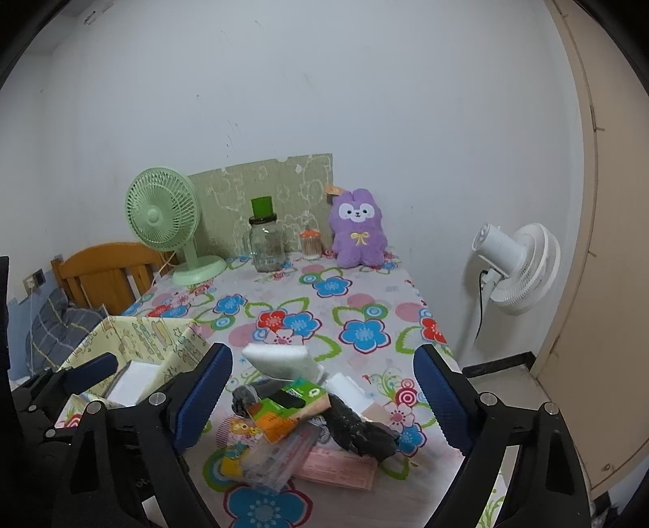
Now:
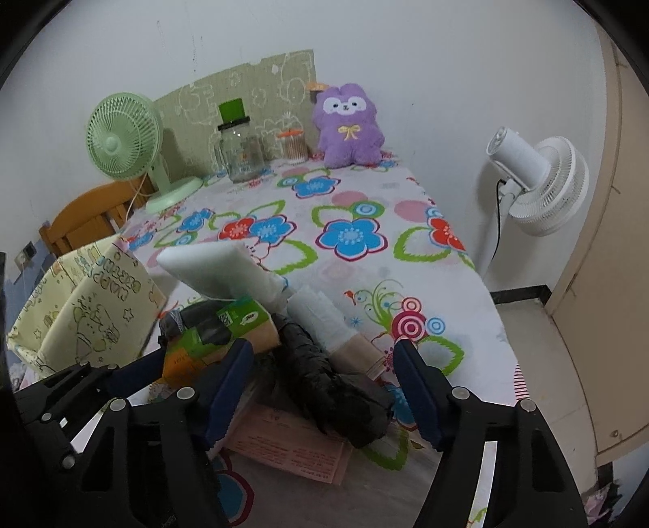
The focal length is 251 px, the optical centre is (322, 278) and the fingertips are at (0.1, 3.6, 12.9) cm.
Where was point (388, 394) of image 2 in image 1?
[396, 434]
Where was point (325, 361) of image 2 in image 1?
[359, 416]
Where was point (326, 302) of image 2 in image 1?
[352, 383]
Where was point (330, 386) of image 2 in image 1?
[365, 428]
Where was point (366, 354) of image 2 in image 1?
[380, 414]
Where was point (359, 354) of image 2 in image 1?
[376, 414]
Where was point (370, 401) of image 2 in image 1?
[388, 435]
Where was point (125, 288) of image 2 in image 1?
[197, 363]
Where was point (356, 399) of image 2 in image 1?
[380, 435]
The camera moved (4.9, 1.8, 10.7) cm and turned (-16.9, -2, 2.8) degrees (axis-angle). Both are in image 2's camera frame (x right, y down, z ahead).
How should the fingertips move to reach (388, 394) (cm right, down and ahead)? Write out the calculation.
Match in image 1: (396, 434)
Lens distortion: too large to triangulate
Depth by eye ≈ 12.2 cm
Right of the camera ≈ 3.6 cm
Down from the camera ≈ 6.3 cm
From the fingertips = (right, down, depth) - fingertips = (3.6, 6.3, 12.2) - (0.1, 3.6, 12.9) = (3.5, 2.7, -0.7) cm
If I closed now, would that point be between the fingertips? no
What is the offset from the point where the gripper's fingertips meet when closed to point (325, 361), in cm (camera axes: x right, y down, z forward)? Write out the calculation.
Match in image 1: (359, 416)
Lens distortion: too large to triangulate
Depth by eye ≈ 13.9 cm
Right of the camera ≈ 0.2 cm
Down from the camera ≈ 4.8 cm
From the fingertips = (right, down, depth) - fingertips = (0.2, 4.8, 13.9) - (0.1, 3.6, 12.9) = (0.1, 1.2, 1.0) cm
If I closed now, would that point be between the fingertips? maybe
